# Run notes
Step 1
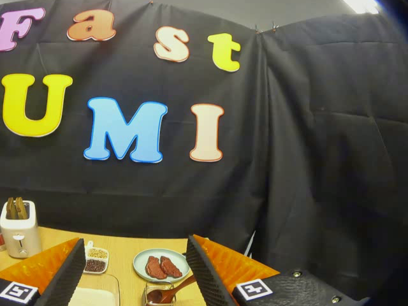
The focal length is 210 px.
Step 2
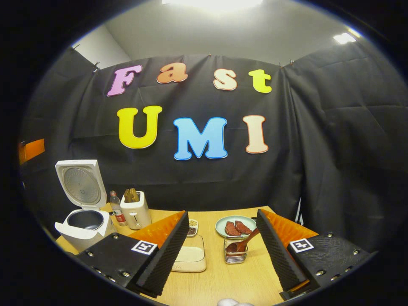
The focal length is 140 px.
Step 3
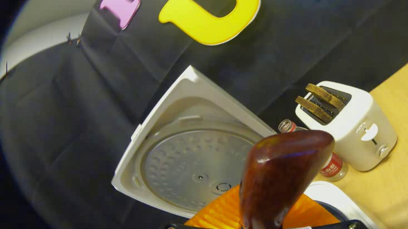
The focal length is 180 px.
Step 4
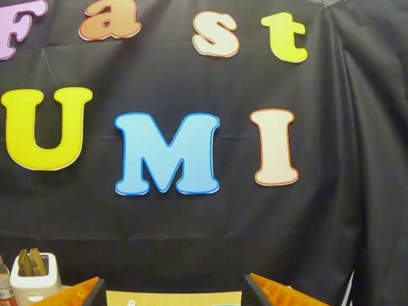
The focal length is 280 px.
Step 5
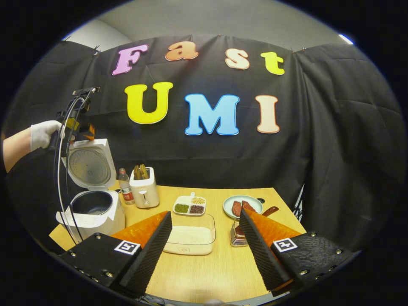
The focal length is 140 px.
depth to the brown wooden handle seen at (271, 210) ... 35.8 centimetres
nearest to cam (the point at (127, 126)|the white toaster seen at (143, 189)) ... The white toaster seen at (143, 189)
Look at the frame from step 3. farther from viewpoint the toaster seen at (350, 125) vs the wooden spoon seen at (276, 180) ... The toaster
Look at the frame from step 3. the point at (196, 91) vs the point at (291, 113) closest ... The point at (196, 91)
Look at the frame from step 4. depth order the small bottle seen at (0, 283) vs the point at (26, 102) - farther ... The point at (26, 102)
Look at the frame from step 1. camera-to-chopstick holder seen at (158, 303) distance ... 34.9 centimetres
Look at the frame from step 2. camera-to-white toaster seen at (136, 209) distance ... 49.5 centimetres
